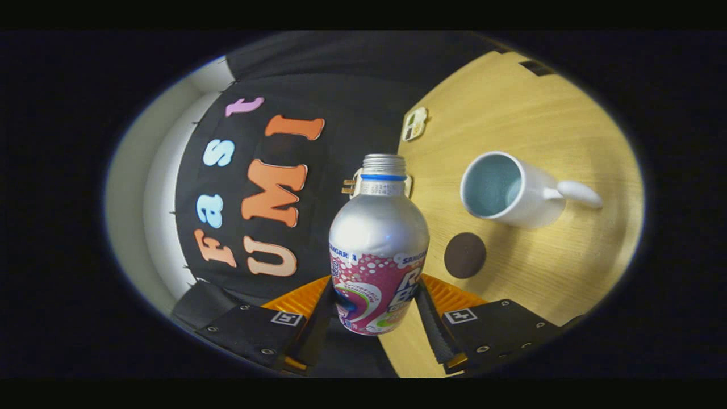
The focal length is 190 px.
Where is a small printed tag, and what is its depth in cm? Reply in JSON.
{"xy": [414, 123], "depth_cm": 47.6}
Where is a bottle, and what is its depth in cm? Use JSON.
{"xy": [378, 250], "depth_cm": 9.4}
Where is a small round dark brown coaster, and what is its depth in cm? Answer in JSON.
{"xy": [466, 255], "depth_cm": 26.9}
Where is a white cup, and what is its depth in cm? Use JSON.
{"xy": [510, 191], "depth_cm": 16.5}
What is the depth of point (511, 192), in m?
0.165
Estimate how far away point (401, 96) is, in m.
0.695
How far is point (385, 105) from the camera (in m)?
0.705
